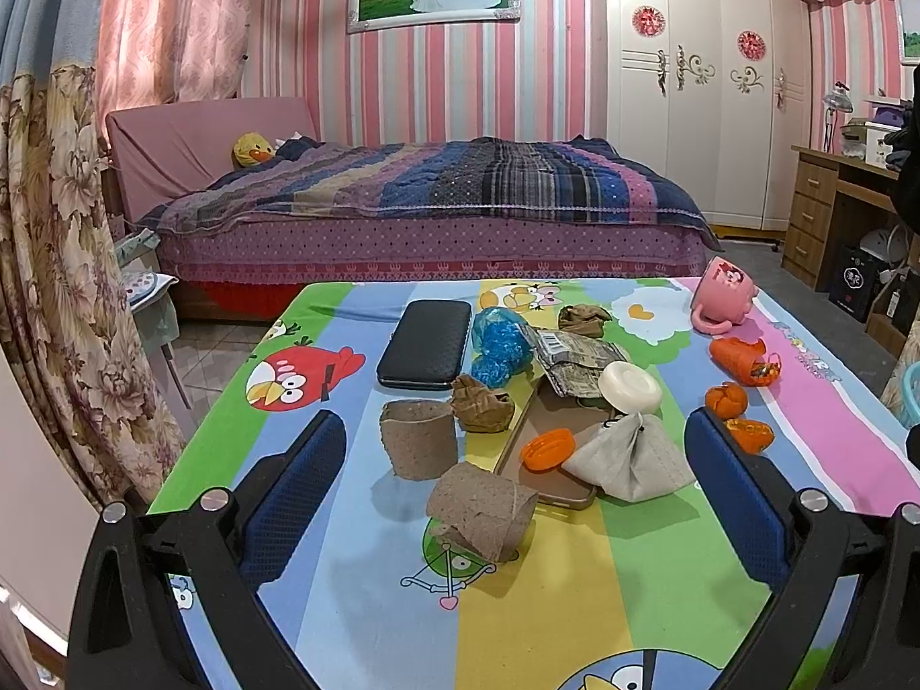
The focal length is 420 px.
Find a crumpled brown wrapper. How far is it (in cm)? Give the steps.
Pixel: (483, 405)
Edge pixels: (452, 395), (509, 423)
Apparent size = √((509 − 452)² + (423 − 395)²) = 64 px
True size ≈ 5.1 cm
Depth = focal length × true size / apparent size = 420 × 5.1 / 64 = 33.5 cm
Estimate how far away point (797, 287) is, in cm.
185.4
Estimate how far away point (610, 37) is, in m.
2.127
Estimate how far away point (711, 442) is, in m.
0.094
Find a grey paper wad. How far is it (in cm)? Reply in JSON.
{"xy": [630, 458], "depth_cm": 26.9}
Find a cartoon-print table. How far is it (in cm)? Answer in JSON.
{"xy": [533, 603], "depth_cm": 19.5}
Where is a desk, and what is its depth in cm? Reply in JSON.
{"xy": [842, 213], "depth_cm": 161.1}
